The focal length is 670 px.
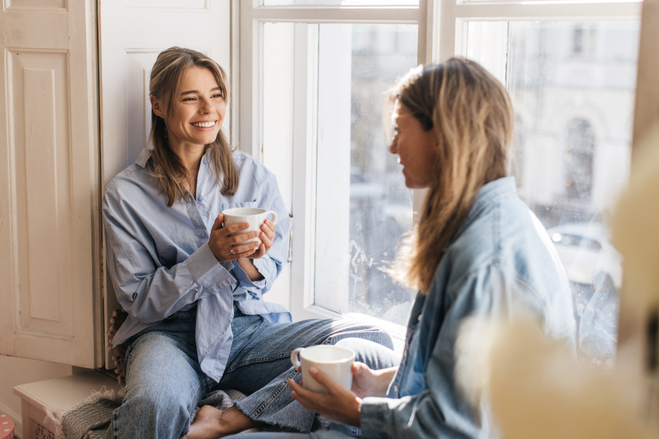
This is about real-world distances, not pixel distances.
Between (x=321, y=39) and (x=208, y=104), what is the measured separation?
1.69 ft

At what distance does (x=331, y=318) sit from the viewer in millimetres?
2038

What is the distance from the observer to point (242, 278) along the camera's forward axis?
75.4 inches

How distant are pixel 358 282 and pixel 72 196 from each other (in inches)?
36.6

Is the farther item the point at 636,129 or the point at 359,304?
the point at 359,304

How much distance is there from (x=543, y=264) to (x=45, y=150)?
4.89 ft

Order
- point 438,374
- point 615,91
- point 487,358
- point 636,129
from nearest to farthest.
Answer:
1. point 487,358
2. point 636,129
3. point 438,374
4. point 615,91

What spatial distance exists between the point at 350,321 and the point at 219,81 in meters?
0.79

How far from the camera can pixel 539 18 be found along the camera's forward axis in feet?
5.01

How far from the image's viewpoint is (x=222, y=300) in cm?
185

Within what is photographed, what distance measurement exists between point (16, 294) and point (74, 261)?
0.23 m

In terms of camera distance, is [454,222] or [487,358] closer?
[487,358]

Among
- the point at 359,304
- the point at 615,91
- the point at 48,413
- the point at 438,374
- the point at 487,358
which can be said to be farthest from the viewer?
the point at 359,304

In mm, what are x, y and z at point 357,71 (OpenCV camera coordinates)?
(86, -460, 2093)

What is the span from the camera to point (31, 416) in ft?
6.67

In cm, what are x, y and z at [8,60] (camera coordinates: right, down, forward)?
(-92, -46, 192)

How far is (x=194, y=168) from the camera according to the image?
200 cm

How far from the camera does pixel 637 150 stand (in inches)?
11.6

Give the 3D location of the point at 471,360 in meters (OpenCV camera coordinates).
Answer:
(0.06, 0.06, 0.27)

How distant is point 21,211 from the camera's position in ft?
6.53

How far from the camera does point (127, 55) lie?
1.99 metres

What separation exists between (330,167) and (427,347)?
1.22 metres

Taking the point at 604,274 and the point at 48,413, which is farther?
the point at 48,413
